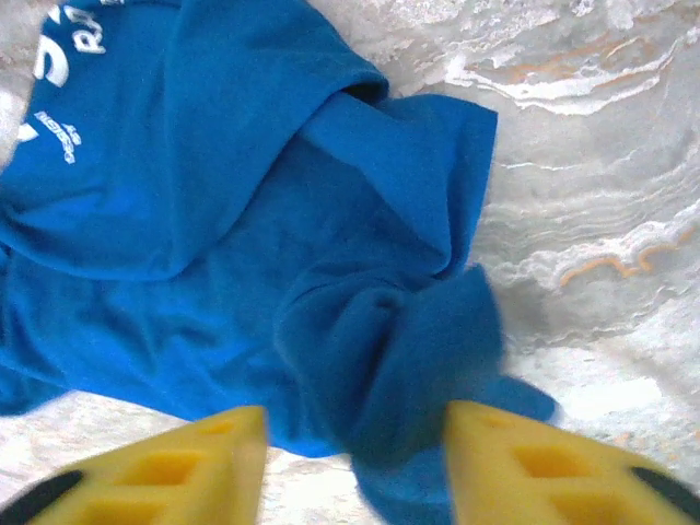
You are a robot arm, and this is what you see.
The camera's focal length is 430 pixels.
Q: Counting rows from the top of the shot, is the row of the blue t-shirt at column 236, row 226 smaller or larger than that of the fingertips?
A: The row number is smaller for the blue t-shirt at column 236, row 226.
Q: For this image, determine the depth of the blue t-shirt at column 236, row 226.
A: I'd estimate 23.3 centimetres.
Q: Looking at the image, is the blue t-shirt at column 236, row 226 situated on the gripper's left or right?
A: Hmm, left.
